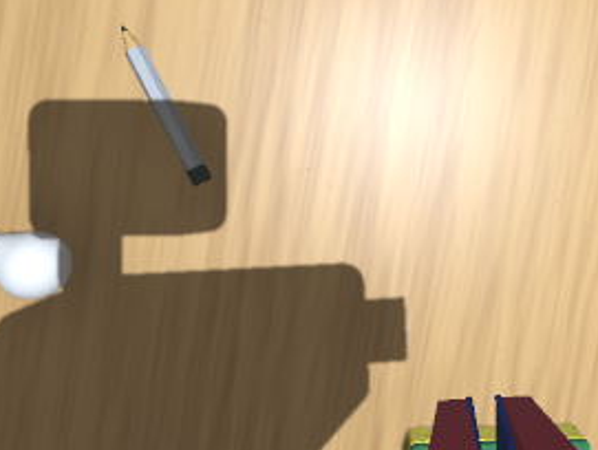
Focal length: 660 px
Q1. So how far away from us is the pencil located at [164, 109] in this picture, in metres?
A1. ~0.362 m

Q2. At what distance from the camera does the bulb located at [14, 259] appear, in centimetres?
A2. ~35.5 cm

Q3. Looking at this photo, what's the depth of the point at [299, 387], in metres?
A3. ~0.391 m

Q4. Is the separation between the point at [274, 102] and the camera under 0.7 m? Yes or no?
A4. yes

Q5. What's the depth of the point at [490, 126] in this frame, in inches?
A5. ~14.2 in

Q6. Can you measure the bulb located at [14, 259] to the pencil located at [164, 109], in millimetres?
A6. ~99 mm

